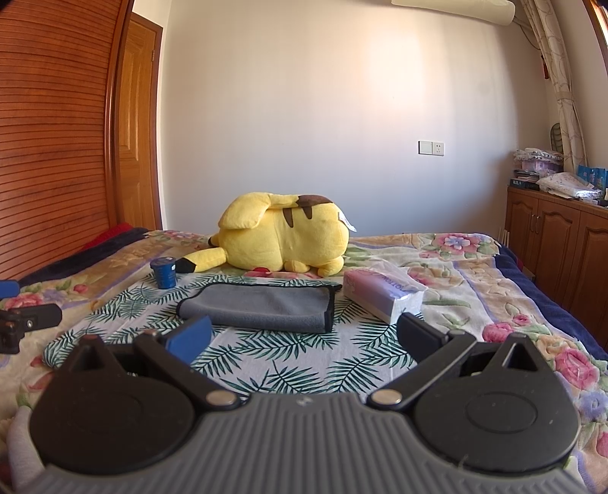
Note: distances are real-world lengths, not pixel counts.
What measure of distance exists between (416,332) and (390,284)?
413 mm

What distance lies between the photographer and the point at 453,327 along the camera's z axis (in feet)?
1.56

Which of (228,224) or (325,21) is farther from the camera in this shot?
(325,21)

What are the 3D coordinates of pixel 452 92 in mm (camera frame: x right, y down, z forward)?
(909, -978, 1384)

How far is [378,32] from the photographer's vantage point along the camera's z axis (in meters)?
1.35

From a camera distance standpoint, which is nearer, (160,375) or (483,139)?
(160,375)

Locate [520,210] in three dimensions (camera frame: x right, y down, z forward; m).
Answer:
(1.294, -0.236, 1.331)

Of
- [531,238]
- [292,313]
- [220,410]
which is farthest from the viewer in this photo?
[531,238]

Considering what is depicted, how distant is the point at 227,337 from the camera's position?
436 mm

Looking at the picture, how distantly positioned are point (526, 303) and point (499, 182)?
1.32 m

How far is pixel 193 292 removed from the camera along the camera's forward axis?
59.7 centimetres

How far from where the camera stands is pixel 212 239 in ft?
3.18

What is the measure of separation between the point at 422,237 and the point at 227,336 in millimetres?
808

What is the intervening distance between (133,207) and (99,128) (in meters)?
0.93

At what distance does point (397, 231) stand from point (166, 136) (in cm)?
176.1

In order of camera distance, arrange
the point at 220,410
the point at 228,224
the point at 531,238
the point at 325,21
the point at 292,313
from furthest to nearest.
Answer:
the point at 325,21
the point at 531,238
the point at 228,224
the point at 292,313
the point at 220,410

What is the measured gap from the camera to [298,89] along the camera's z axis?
61.31 inches

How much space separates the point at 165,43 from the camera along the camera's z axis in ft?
5.10

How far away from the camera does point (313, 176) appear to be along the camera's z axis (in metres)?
1.71

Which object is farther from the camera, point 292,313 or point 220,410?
point 292,313

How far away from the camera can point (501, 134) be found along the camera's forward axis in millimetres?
1378

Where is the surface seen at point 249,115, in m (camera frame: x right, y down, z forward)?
(-0.364, -0.869, 1.652)

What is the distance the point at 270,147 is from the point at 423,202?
1.02 meters
